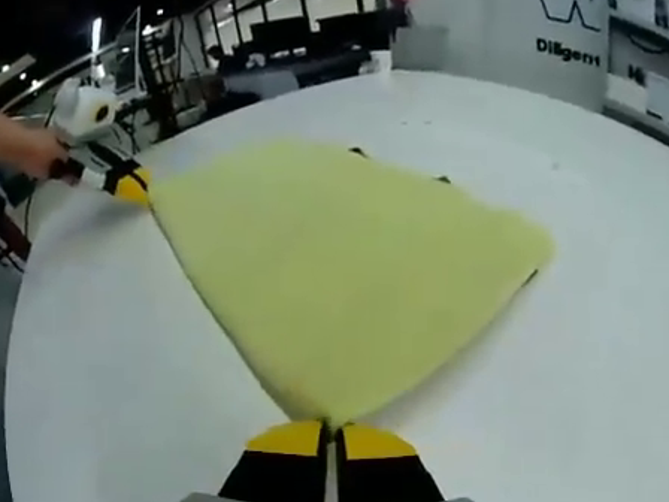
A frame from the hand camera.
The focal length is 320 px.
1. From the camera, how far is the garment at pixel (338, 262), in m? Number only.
0.201
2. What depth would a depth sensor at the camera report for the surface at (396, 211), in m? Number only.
0.242
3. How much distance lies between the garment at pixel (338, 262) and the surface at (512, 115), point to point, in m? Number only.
0.505
